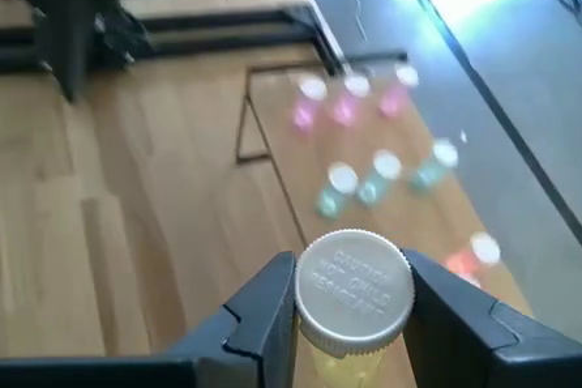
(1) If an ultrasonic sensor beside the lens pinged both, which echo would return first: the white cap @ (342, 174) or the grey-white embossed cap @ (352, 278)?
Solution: The grey-white embossed cap
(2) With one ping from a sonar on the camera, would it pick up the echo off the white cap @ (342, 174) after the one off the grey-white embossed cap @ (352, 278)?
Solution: Yes
